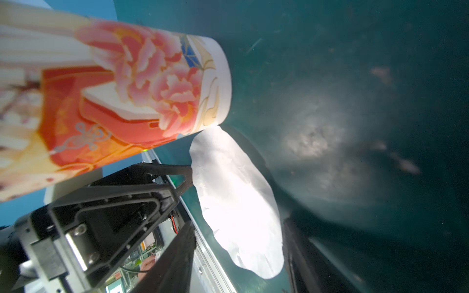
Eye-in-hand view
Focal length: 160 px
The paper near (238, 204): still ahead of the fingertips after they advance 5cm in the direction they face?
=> no
